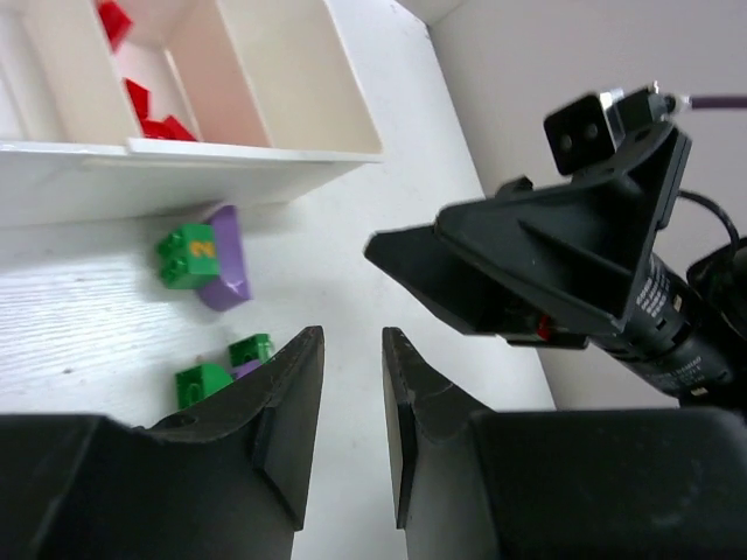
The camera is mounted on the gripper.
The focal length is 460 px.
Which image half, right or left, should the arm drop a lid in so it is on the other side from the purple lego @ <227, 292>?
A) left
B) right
B
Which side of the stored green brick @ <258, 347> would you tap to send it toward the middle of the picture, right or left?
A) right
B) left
B
